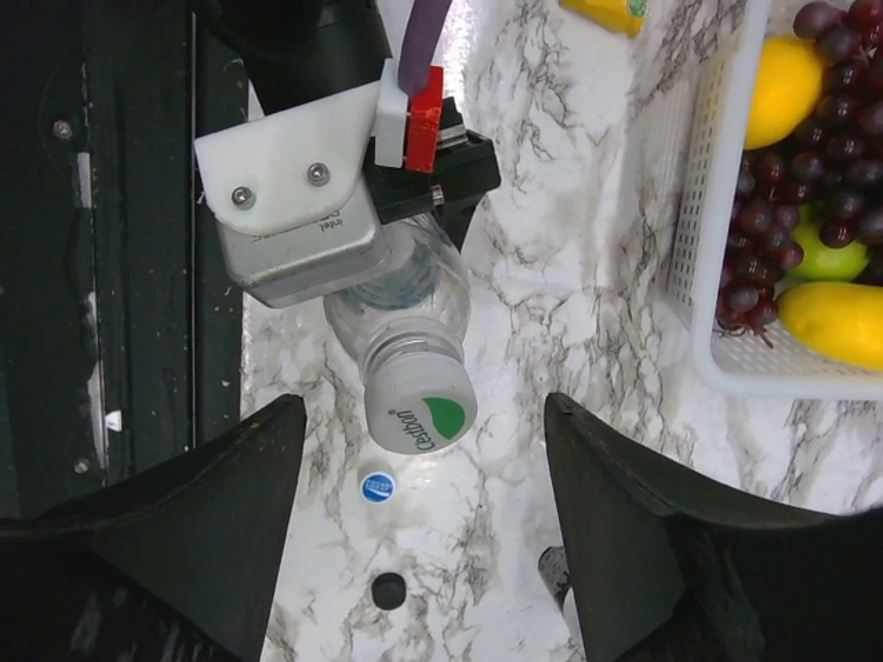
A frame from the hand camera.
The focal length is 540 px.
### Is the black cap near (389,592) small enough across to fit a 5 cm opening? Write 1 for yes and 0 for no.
1

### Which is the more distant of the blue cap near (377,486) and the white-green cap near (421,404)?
blue cap

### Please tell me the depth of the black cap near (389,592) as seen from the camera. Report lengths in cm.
46.1

